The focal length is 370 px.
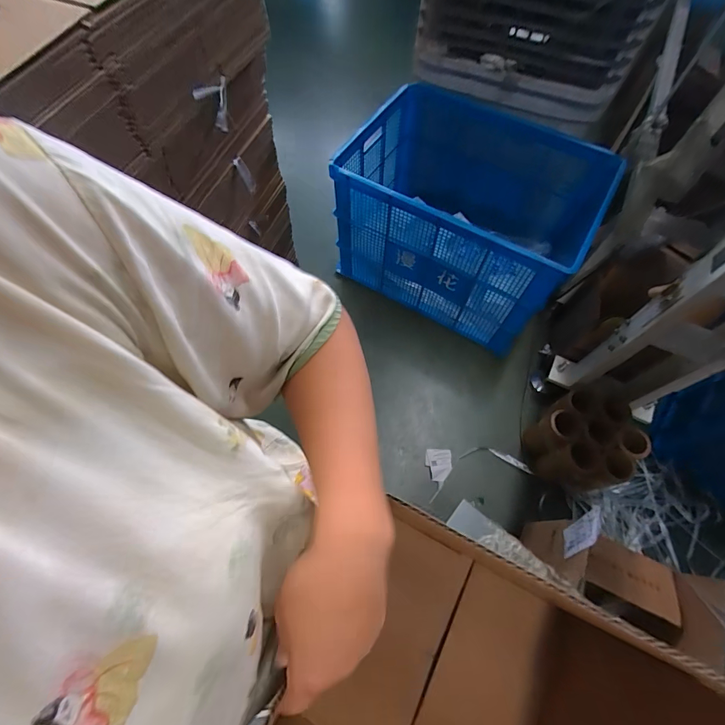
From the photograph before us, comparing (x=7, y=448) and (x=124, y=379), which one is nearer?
(x=7, y=448)

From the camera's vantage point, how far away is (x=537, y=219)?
4.702 ft

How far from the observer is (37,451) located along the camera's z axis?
0.413ft

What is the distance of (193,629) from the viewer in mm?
163

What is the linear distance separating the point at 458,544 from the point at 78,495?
2.197 feet

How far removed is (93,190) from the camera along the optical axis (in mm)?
141

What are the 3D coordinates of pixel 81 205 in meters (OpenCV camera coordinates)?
(-0.106, -0.059, 0.139)

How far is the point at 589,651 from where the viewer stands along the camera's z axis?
0.570 metres

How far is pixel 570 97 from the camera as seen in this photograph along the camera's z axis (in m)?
1.151

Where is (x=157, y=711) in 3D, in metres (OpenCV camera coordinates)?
(-0.086, 0.147, 0.154)

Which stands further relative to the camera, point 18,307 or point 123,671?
point 123,671

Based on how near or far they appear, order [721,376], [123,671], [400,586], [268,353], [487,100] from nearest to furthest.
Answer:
1. [123,671]
2. [268,353]
3. [400,586]
4. [721,376]
5. [487,100]

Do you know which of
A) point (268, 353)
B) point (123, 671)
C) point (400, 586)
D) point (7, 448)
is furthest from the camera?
point (400, 586)

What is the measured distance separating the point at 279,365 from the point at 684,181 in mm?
1108

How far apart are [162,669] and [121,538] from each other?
0.061 m

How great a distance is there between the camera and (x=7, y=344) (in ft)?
0.394

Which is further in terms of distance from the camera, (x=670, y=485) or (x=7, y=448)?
(x=670, y=485)

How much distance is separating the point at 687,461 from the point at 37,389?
1.542 meters

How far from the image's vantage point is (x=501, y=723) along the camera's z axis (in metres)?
0.575

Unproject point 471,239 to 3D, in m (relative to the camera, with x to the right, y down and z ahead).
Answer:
(0.311, -0.351, 1.047)

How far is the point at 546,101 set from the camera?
1179 millimetres

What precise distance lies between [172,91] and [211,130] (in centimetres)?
13.5

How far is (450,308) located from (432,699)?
41.82 inches
